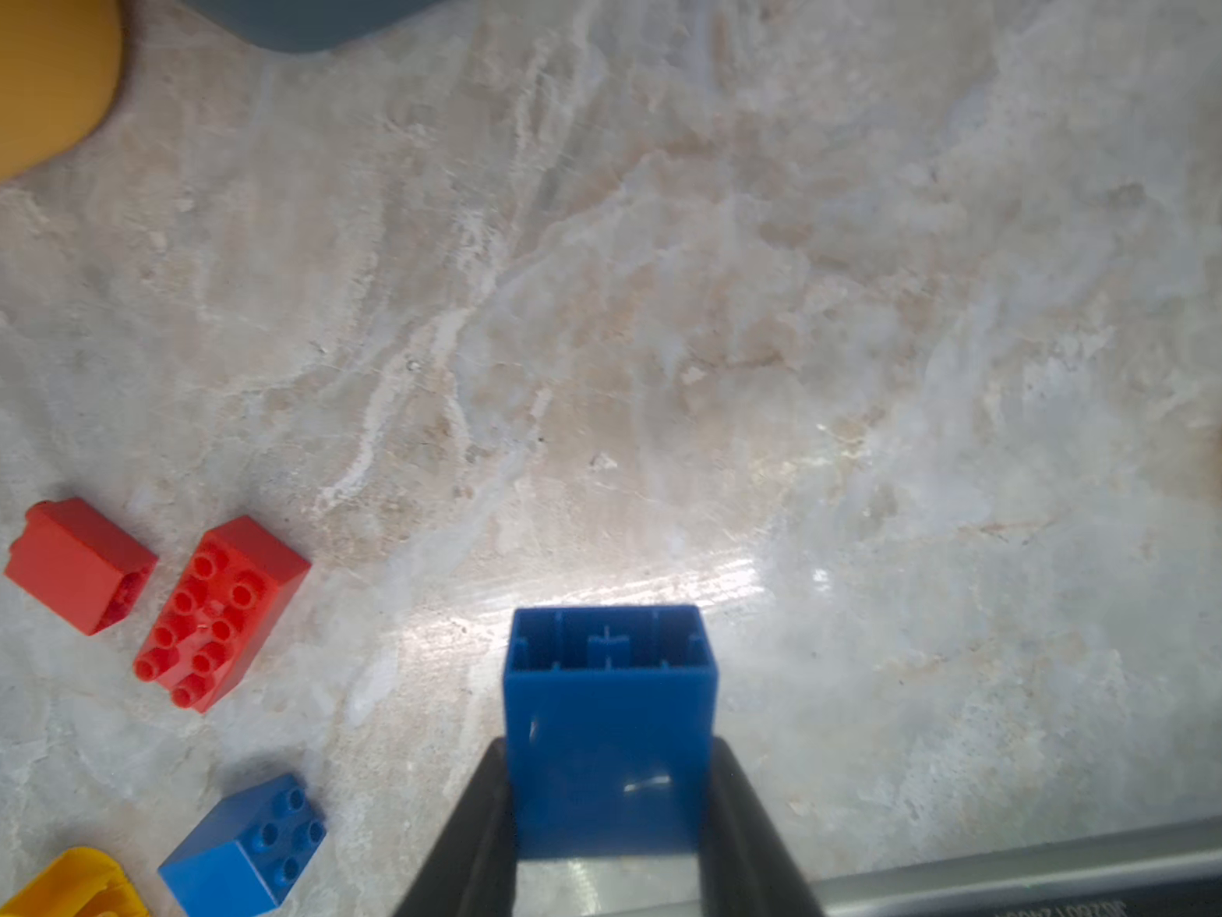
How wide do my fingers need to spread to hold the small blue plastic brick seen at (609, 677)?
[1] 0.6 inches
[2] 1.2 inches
2
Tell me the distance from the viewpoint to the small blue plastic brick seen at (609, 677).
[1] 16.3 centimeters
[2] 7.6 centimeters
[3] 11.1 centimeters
2
